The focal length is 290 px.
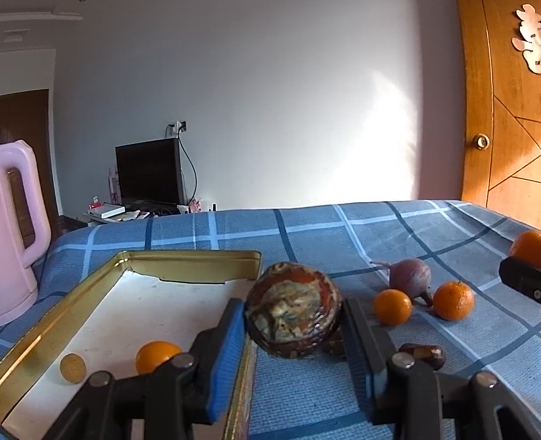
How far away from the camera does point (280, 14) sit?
128.2 cm

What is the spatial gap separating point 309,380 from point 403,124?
4.065 ft

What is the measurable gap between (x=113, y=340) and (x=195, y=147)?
1.713m

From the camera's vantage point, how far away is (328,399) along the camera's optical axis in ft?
0.588

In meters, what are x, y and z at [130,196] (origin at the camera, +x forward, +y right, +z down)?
(2.090, -1.114, -0.196)

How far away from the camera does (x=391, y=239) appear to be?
1.399 ft

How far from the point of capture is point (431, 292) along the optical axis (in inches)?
12.03

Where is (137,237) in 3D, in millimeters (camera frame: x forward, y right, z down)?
(417, -210, 25)

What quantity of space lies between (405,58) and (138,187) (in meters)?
1.916

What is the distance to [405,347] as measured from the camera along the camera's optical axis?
193 millimetres

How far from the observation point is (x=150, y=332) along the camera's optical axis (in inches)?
10.07

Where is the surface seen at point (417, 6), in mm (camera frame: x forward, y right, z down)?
(930, 651, -1013)

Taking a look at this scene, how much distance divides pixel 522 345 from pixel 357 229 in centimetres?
30.4

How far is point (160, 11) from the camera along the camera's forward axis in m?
1.699

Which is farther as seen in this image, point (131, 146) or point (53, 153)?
point (53, 153)

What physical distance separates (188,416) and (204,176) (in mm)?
1841

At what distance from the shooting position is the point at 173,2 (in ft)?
5.297

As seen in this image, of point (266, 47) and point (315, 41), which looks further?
point (266, 47)

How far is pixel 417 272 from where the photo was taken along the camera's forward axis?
0.926 feet

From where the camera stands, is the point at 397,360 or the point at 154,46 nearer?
the point at 397,360

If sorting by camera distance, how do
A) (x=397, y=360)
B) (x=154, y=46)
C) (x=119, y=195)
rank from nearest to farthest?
(x=397, y=360) < (x=154, y=46) < (x=119, y=195)

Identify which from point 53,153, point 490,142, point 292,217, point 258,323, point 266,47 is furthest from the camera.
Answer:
point 53,153

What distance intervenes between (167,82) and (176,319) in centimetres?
198.8
